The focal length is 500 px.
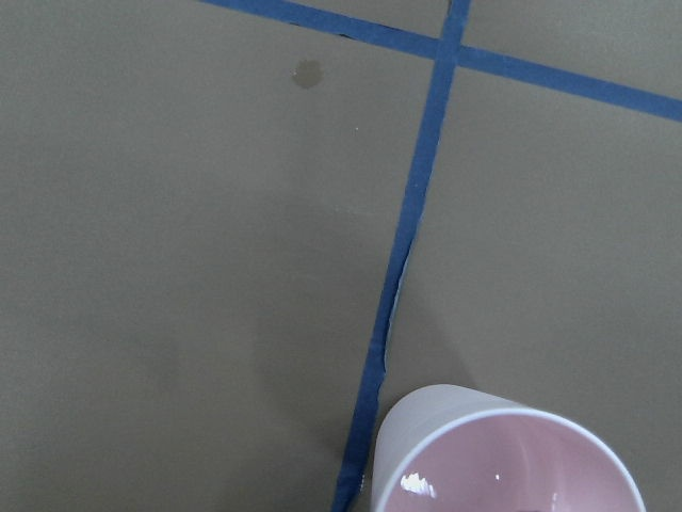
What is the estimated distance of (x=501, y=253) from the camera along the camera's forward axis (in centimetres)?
22.2

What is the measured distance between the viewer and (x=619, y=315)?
0.729ft

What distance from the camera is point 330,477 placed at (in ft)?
0.704

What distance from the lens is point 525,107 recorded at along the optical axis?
0.226m

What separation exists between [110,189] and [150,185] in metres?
0.018

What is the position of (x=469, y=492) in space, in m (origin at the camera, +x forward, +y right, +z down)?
(0.211, 0.055, 0.099)

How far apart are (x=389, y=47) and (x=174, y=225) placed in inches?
4.96

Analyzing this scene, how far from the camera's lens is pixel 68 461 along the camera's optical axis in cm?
21.2

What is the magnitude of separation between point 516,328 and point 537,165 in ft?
0.242

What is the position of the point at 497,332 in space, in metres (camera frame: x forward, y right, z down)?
(0.220, 0.069, 0.033)

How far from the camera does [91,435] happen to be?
213 millimetres

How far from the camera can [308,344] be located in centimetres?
21.7

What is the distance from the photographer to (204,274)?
21.8 centimetres

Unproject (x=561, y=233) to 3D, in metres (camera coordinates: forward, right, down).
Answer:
(0.223, 0.099, -0.012)

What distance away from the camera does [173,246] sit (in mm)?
218

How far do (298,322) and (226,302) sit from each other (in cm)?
3.3

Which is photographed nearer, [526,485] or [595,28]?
[526,485]

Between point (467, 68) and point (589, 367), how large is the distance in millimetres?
145

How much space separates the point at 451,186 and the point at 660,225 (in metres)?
0.097
